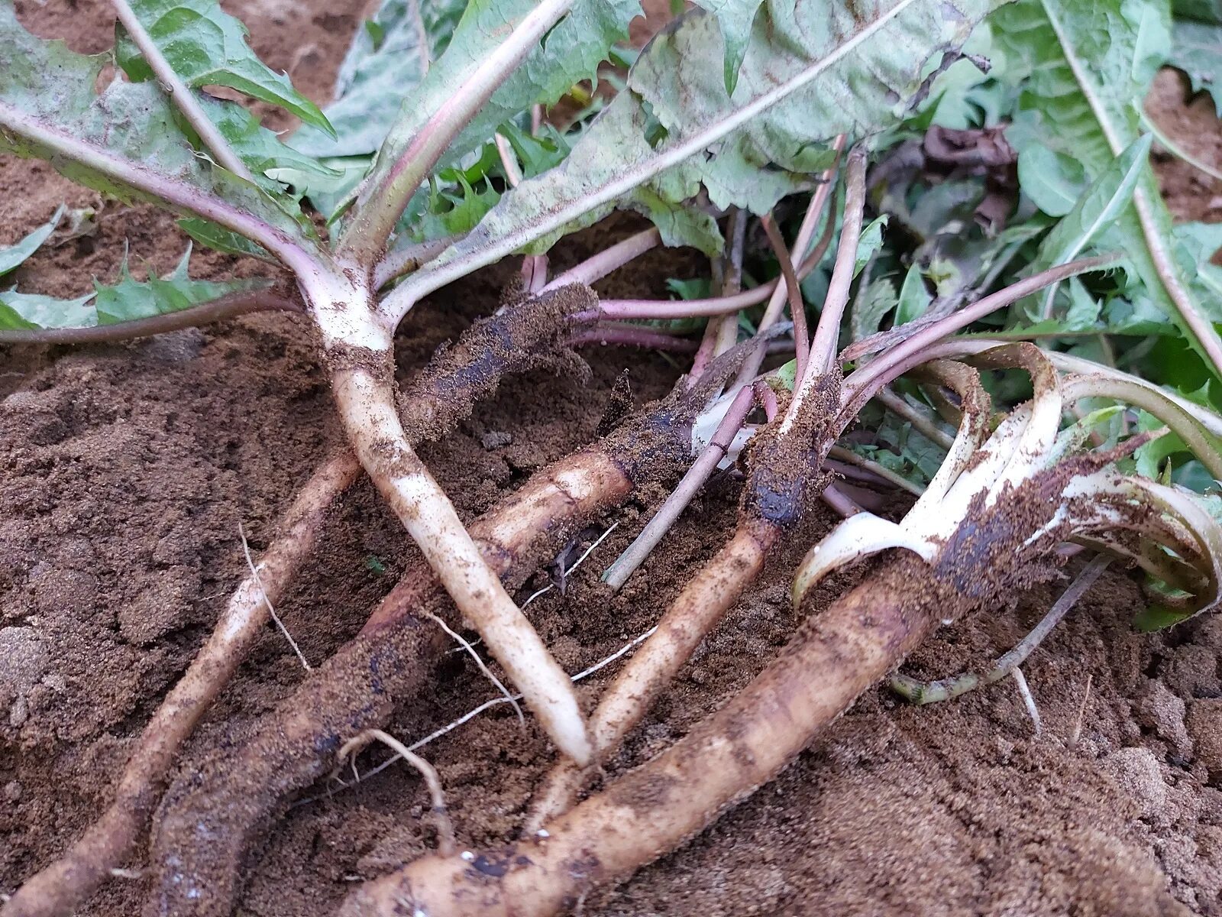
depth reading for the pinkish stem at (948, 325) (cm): 20.1
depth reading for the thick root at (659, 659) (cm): 17.0
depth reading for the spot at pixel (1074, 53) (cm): 23.2
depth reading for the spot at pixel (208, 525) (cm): 19.7
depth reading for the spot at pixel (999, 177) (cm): 23.5
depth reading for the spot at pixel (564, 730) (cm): 16.2
